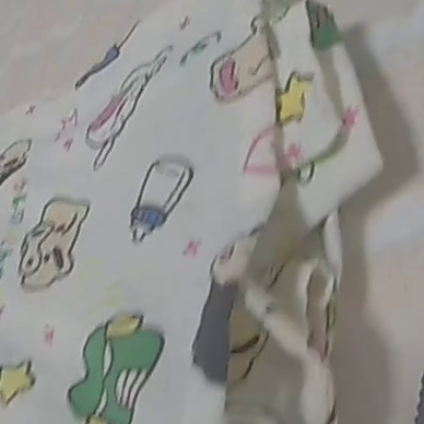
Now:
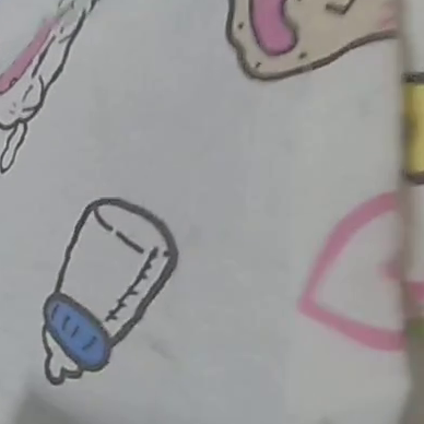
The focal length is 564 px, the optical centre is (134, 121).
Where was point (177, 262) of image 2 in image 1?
[196, 170]
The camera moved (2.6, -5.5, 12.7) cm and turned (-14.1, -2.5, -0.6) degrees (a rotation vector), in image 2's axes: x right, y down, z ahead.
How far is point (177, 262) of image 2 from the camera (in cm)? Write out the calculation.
Same point in image 1: (196, 170)
Lens distortion: small
With the camera's turn undone = (196, 170) rotated by (14.1, 2.5, 0.6) degrees = (222, 31)
Parallax in y = 31 - 262 = -231 px
Pixels from centre = 31 - 121 = -90 px
Depth = (focal length * move down - pixels from centre * move ahead) / parallax = (564 * (-5.5) - (-90) * 12.7) / (-231) = (-3102 - (-1143)) / (-231) = -1959 / (-231) = 8.5 cm
